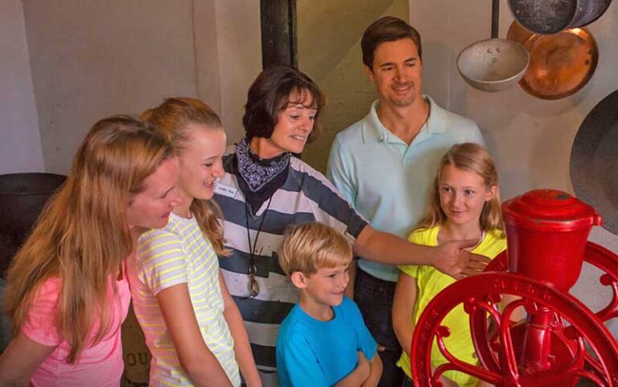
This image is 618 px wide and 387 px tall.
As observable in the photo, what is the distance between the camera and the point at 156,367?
160 cm

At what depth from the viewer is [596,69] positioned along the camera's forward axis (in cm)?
214

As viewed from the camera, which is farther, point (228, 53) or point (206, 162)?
point (228, 53)

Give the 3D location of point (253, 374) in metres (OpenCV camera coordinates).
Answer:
(-0.16, 0.51, 1.79)

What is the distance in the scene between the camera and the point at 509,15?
2270 mm

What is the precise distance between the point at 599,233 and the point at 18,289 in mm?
1856

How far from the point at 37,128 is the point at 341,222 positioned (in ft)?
8.83

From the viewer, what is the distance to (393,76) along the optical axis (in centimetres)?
205

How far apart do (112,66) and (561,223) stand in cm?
307

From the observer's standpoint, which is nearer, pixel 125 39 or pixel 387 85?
pixel 387 85

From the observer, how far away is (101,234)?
4.44ft

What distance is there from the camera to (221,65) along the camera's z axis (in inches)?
125

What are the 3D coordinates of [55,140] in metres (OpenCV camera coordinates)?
(-1.53, -0.32, 3.85)

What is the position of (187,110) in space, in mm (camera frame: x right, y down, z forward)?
(-301, -205, 1583)

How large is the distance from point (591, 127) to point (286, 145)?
1067 mm

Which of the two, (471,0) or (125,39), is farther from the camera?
(125,39)

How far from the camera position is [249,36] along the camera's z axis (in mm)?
3084

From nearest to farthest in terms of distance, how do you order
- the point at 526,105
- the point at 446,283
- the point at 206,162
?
the point at 206,162 → the point at 446,283 → the point at 526,105

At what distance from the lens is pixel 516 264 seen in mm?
989

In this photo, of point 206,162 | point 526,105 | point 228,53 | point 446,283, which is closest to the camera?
point 206,162

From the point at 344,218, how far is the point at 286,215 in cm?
18

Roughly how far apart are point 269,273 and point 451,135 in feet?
2.43

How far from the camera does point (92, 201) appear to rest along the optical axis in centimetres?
134
